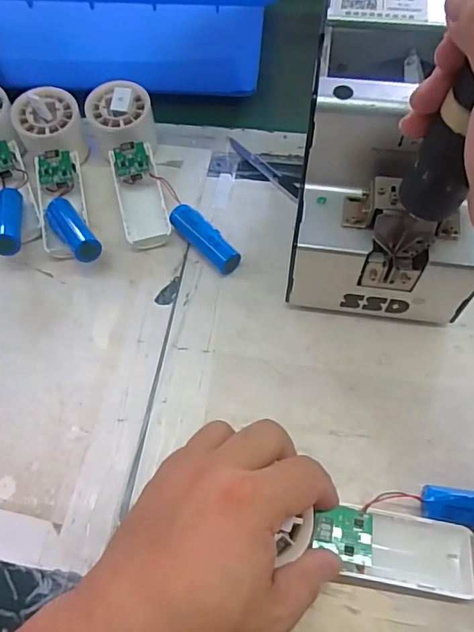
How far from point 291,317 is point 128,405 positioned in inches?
5.48

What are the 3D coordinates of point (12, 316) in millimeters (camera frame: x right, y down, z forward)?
(-179, 0, 378)

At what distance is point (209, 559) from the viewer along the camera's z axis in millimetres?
200

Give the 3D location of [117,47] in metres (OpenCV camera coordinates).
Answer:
(-0.114, -0.254, 0.449)

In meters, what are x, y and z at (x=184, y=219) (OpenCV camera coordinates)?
(-0.044, -0.081, 0.396)

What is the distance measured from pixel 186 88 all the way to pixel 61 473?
38.6cm

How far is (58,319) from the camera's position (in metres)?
0.375

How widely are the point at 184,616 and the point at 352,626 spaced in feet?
0.429

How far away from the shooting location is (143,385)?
0.345 m

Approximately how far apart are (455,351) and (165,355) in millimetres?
217

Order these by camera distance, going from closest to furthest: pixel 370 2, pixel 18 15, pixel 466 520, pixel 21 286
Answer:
pixel 466 520
pixel 370 2
pixel 21 286
pixel 18 15

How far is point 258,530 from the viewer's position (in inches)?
8.27

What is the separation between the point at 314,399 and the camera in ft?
1.106

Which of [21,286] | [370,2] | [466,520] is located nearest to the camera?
[466,520]

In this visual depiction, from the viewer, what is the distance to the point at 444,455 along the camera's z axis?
0.317m

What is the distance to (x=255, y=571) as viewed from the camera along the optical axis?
202 mm

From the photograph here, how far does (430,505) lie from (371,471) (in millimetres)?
42

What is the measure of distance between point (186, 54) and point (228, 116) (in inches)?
3.90

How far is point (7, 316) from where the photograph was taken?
1.241ft

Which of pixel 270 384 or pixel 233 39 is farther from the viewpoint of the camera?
pixel 233 39

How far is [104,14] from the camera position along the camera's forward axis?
1.393 feet

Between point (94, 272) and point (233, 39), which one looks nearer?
point (94, 272)
